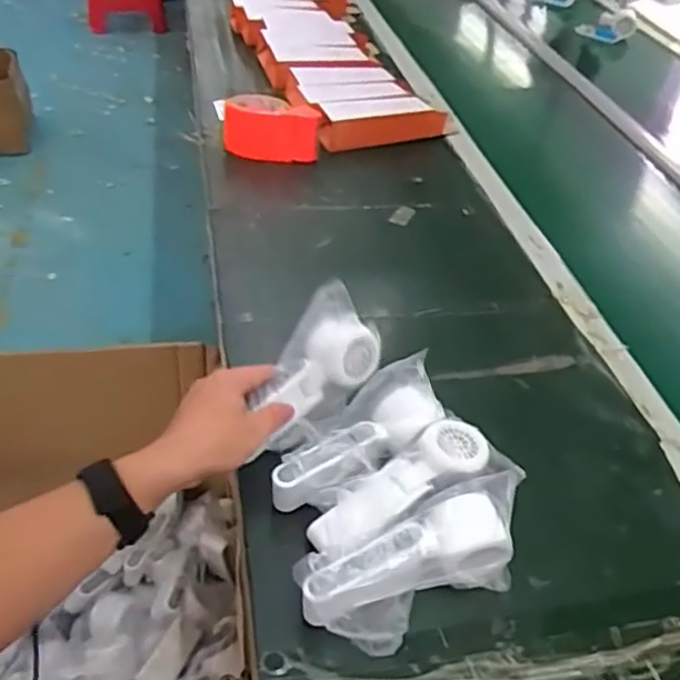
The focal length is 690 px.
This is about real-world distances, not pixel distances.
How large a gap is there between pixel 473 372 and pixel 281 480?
0.885 ft

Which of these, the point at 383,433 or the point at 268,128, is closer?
the point at 383,433

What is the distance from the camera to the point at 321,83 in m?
1.146

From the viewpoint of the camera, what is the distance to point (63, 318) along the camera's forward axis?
6.143 feet

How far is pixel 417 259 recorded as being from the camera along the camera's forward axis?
2.929 feet

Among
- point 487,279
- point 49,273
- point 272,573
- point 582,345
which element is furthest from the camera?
point 49,273

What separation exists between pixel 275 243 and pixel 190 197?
1.524 meters

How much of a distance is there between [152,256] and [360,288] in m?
1.350

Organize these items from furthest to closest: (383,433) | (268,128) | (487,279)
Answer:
1. (268,128)
2. (487,279)
3. (383,433)

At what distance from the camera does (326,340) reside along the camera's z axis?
62.2cm

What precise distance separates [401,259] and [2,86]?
2017 mm

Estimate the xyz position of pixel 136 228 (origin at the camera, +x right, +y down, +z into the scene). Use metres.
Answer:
(-0.640, -0.351, 2.160)

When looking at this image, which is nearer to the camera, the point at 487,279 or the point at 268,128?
the point at 487,279

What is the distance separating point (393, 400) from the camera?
1.989 feet

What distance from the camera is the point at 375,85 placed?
1160 millimetres

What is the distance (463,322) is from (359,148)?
44.2 cm

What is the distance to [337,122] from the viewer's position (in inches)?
41.91

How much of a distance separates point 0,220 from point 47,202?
163 millimetres

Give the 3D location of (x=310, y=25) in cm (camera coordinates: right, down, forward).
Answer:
(-5.9, -62.6, 136.7)

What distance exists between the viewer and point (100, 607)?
87.7 cm

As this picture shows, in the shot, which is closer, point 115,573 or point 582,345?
point 582,345

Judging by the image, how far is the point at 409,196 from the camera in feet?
3.326

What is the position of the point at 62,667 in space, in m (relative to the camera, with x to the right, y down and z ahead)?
(-0.320, 0.378, 0.795)
